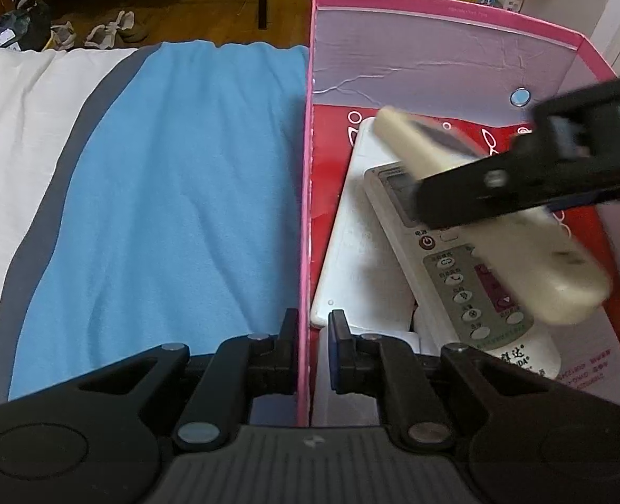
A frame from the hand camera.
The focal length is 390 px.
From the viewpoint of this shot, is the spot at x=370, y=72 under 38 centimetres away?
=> yes
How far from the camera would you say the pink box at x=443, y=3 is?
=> approximately 20.7 centimetres
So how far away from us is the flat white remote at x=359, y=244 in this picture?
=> approximately 20.7 centimetres
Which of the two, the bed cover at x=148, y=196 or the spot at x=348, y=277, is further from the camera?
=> the bed cover at x=148, y=196
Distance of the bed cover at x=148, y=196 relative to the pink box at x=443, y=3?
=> approximately 23.2 centimetres
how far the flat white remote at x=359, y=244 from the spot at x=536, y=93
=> approximately 20.3 centimetres
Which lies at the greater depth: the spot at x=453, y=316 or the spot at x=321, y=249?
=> the spot at x=321, y=249
